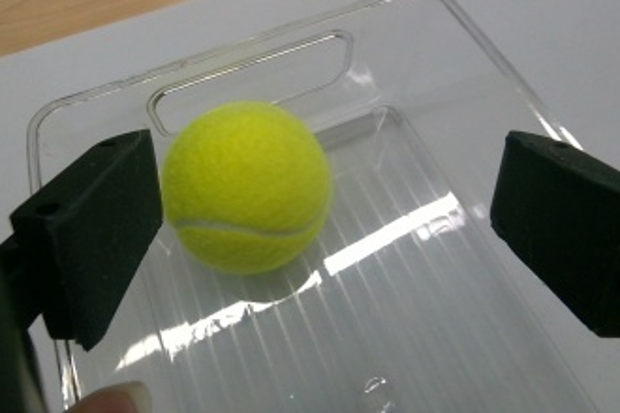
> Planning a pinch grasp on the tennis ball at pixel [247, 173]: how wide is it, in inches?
Roughly 2.3 inches.
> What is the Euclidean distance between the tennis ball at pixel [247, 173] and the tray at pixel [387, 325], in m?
Roughly 0.090 meters.
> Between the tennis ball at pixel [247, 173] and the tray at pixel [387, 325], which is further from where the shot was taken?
The tray.
